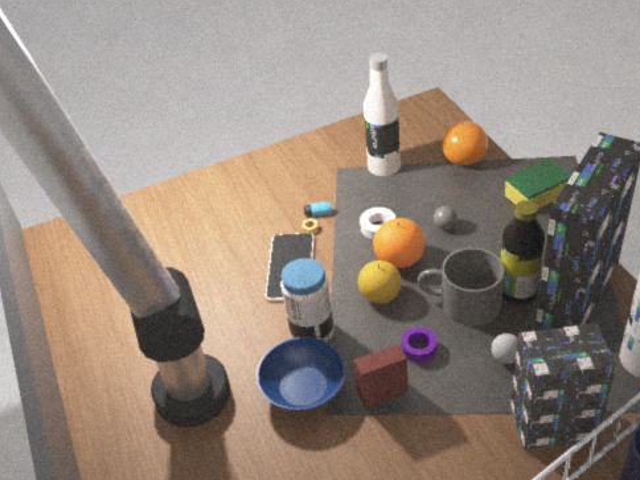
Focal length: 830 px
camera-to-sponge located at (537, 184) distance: 1.41 m
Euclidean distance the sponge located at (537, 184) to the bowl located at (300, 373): 0.53 m
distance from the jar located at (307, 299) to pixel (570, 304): 0.37 m
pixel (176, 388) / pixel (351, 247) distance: 0.41 m
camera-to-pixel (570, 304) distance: 1.17 m
